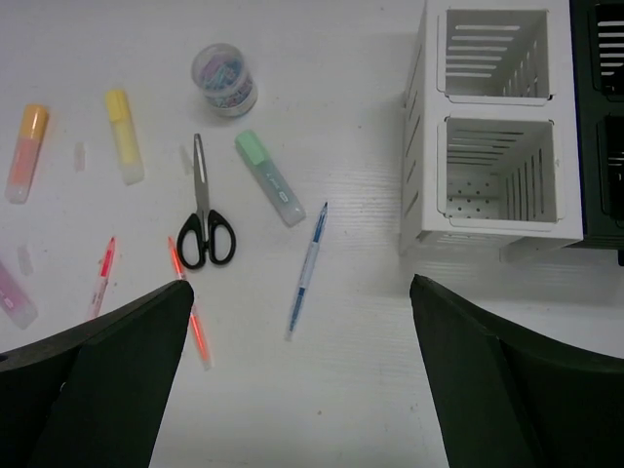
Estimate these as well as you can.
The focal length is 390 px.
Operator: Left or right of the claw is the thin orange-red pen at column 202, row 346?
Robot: left
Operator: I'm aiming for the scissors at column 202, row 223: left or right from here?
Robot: left
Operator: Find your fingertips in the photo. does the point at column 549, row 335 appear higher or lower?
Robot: lower
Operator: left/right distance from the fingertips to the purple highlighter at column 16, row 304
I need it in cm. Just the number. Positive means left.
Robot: 32.0
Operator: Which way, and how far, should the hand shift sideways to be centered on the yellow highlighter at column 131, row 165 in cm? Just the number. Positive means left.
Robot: 20.2
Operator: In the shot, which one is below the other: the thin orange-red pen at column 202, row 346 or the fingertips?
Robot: the thin orange-red pen at column 202, row 346
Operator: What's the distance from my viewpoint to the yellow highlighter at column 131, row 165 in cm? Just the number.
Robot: 43.7
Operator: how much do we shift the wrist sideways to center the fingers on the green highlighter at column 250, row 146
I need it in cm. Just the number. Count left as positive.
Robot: 6.2
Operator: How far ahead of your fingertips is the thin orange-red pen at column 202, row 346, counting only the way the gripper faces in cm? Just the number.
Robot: 8.6
